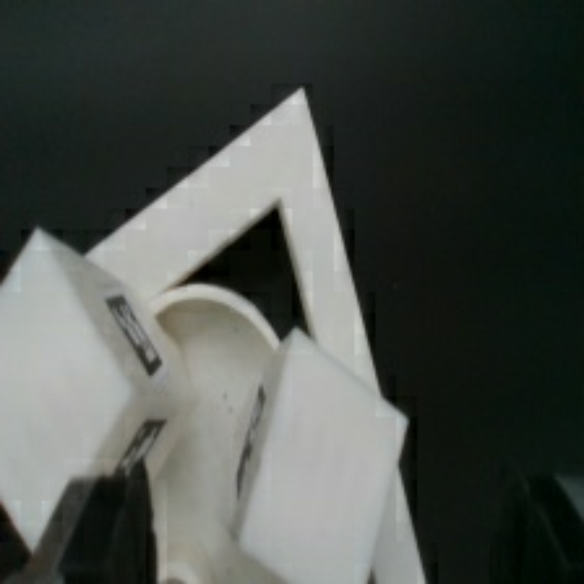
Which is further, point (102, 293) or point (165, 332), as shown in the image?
point (165, 332)

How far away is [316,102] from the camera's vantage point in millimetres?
205

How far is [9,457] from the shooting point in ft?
0.343

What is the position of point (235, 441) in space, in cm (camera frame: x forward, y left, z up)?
(18.8, 2.8, -4.0)

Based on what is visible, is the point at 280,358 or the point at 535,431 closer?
the point at 280,358

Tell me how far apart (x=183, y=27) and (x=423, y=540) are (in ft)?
0.617

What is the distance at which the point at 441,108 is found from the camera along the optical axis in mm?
212

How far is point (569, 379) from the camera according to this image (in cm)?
22.2

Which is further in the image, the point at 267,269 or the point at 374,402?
the point at 267,269

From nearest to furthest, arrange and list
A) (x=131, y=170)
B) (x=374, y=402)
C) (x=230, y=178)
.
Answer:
(x=374, y=402), (x=230, y=178), (x=131, y=170)

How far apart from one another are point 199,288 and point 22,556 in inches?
4.57

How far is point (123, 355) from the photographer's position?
0.116 metres

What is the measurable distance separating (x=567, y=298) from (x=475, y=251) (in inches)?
2.10

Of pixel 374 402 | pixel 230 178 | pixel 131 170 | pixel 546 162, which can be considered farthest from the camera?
pixel 546 162

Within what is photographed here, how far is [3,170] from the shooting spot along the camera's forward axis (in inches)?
7.50

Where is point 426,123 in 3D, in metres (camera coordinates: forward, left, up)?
(0.211, -0.067, 0.047)

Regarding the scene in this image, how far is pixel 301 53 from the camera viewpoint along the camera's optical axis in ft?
0.670

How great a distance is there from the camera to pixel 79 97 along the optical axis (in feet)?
0.634

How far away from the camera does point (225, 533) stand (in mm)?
193

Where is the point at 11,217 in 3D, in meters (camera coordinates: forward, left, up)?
(0.191, 0.132, 0.018)

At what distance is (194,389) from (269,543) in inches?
3.39

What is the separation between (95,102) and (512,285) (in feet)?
0.704

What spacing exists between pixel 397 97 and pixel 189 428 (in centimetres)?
13.7
